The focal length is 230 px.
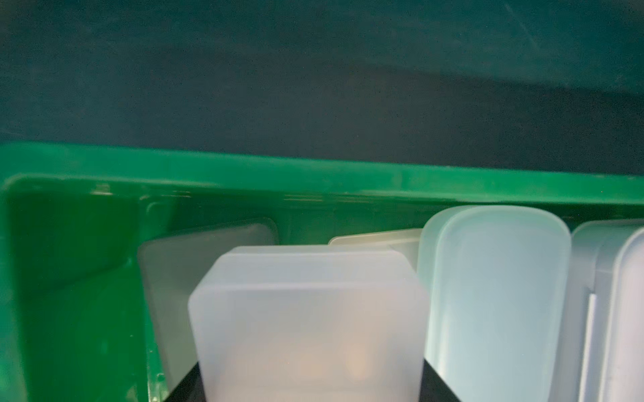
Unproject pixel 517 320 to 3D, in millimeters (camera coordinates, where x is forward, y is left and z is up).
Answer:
(115, -102, -52)

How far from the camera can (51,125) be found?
0.412 feet

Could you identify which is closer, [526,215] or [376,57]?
[526,215]

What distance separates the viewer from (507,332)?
0.116m

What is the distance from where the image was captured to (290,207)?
0.463 ft

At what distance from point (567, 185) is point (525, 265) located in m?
0.040

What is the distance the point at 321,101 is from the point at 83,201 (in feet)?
0.418

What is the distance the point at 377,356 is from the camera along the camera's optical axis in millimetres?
55

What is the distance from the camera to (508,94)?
0.487 ft

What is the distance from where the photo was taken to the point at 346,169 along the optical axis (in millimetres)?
89

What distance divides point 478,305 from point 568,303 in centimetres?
6.1

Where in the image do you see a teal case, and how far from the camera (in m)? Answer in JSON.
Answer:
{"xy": [494, 296], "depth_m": 0.113}

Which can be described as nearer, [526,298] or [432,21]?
[526,298]

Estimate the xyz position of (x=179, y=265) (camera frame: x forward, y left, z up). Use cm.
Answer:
(11.6, 7.2, -2.6)

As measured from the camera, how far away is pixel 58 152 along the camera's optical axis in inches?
3.05

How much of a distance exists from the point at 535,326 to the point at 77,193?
226mm

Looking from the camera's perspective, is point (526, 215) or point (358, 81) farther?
point (358, 81)

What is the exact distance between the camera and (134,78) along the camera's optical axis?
0.127m

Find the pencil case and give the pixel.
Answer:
(307, 313)
